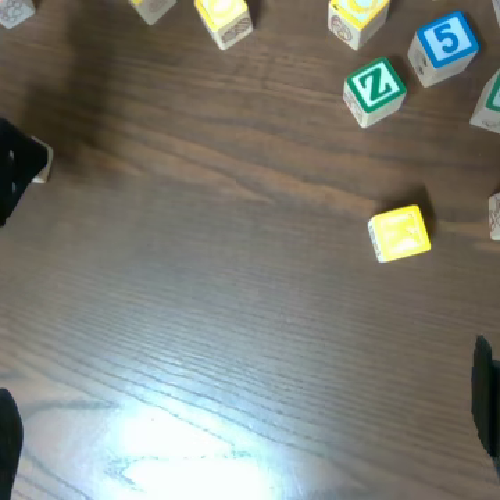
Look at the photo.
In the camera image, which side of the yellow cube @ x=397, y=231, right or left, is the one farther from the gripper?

right

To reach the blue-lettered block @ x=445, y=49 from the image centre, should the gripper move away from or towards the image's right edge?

towards

